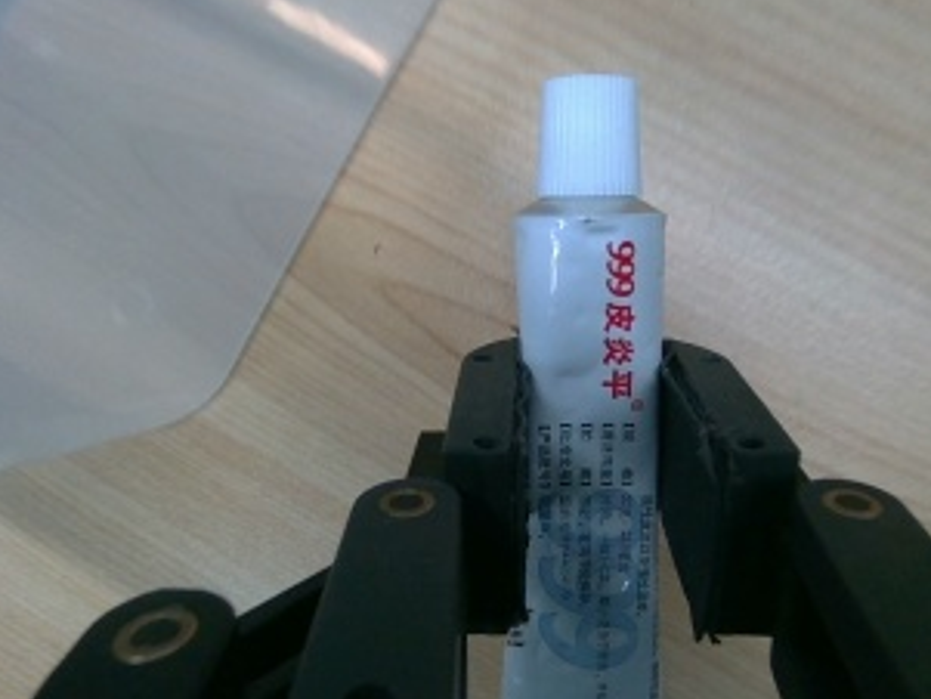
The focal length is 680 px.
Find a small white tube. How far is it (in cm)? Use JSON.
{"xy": [583, 651], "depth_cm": 9.4}
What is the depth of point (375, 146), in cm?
14.6
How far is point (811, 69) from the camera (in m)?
0.138
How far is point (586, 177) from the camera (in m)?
0.094
